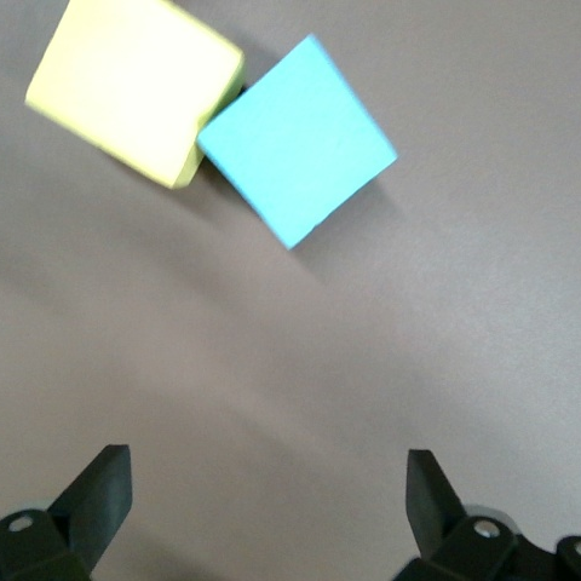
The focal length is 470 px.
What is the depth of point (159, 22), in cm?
17.3
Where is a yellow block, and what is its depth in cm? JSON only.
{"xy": [132, 75], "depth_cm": 17.7}
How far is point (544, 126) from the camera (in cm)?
25.4
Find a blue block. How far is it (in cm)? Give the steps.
Pixel: (297, 144)
Edge pixels: (240, 193), (354, 96)
Span in the image = √((354 − 240)² + (193 − 96)²) = 150 px
Real span ≈ 5.9 cm
Distance = focal length × real span ÷ span in the image = 470 × 5.9 ÷ 150 = 18.5 cm
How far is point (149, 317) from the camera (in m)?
0.262
